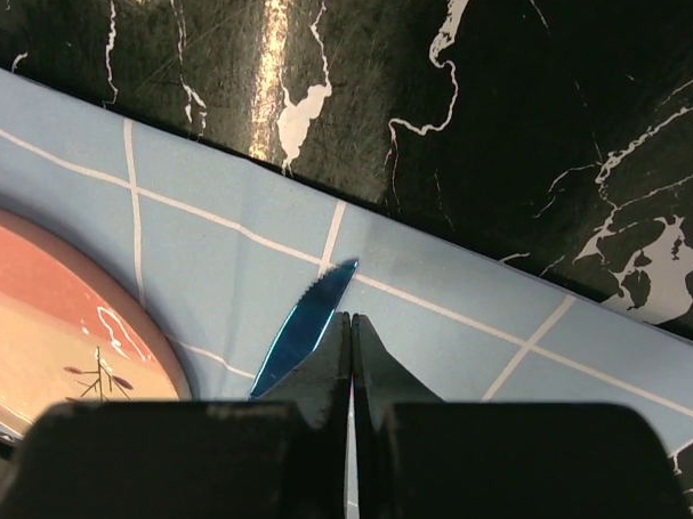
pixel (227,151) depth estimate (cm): 16
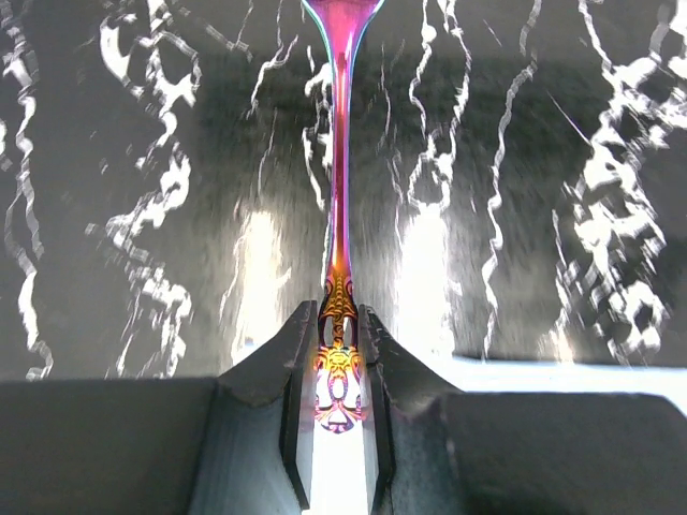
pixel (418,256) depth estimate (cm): 25
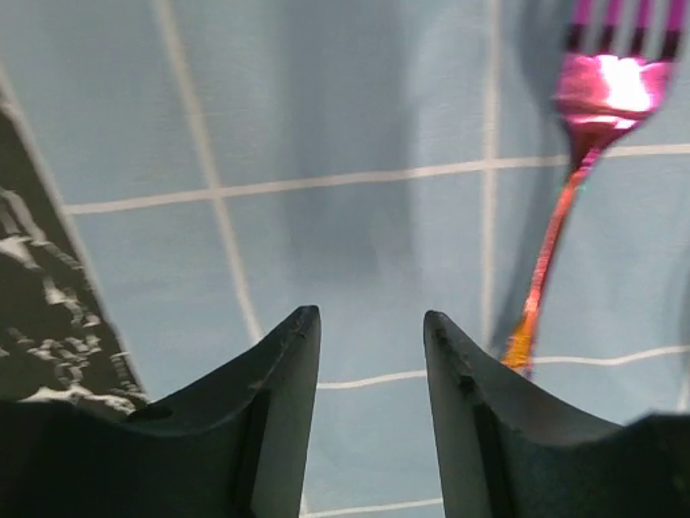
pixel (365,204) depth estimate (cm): 16
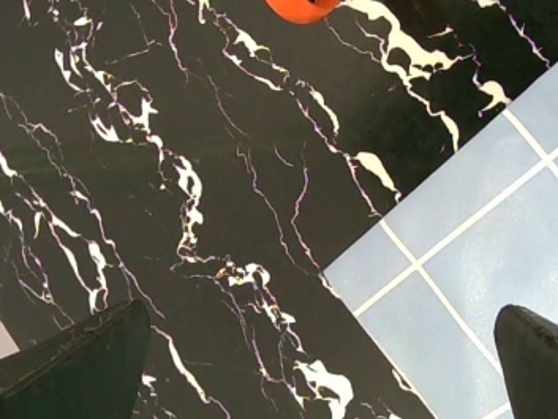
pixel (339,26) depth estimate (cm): 31
